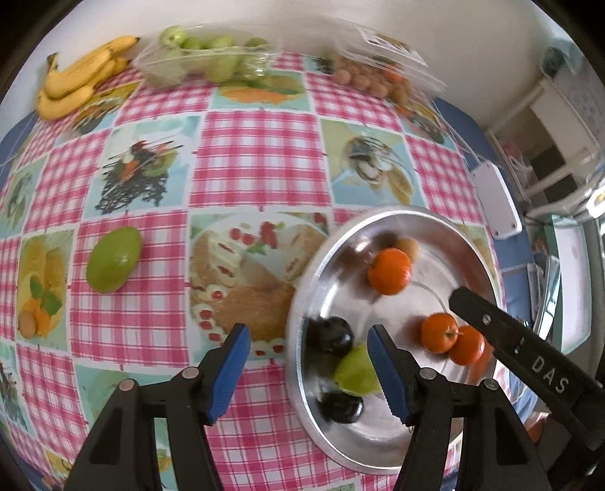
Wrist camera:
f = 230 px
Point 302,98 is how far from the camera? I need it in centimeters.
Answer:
approx. 22.8 cm
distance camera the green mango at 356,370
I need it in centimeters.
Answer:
approx. 13.9 cm
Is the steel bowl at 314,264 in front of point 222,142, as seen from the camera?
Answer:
yes
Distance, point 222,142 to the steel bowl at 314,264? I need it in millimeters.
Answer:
approx. 151 mm
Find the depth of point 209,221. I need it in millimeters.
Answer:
approx. 170 mm
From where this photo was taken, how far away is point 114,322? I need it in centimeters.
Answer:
approx. 13.2 cm
